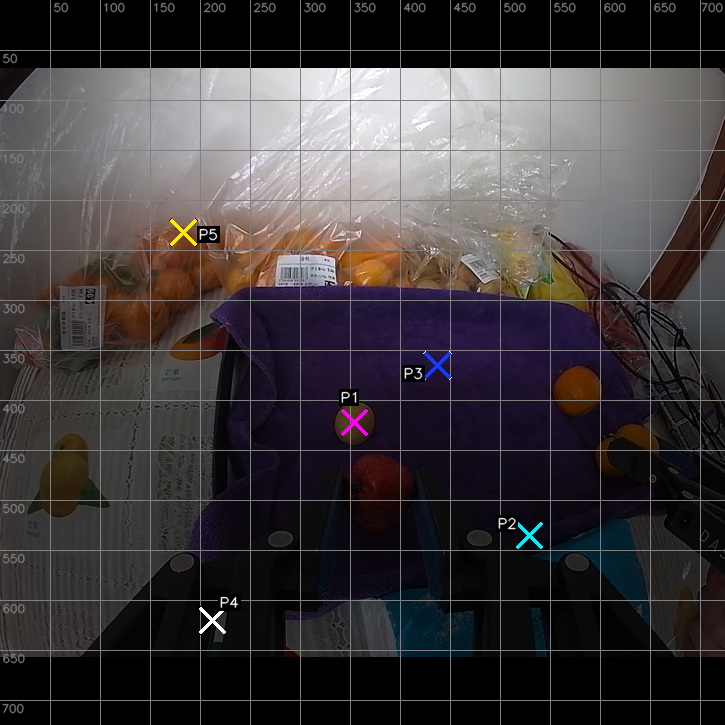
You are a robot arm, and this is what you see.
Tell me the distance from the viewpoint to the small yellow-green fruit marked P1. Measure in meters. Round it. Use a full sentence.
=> The depth at the small yellow-green fruit marked P1 is 0.19 m.
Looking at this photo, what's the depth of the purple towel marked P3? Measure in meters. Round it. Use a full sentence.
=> The z-distance from the camera to the purple towel marked P3 is 0.25 m.
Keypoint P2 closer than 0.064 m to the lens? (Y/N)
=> N
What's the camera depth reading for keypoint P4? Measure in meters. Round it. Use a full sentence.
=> Seen from the camera, keypoint P4 lies at a depth of 0.06 m.
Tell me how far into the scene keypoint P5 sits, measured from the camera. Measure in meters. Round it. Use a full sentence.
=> From where the picture was taken, keypoint P5 is about 0.25 m away.
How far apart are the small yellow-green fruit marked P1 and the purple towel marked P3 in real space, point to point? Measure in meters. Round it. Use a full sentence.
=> The segment joining the small yellow-green fruit marked P1 and the purple towel marked P3 has a length of 0.10 m.
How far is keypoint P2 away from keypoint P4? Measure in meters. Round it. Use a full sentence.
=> The distance from keypoint P2 to keypoint P4 is 0.16 m.
